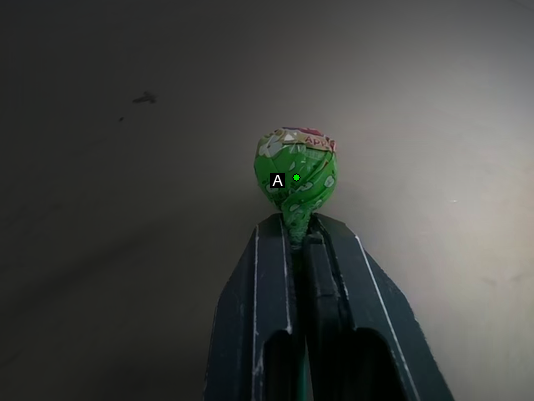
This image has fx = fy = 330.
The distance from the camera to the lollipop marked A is 3 inches.
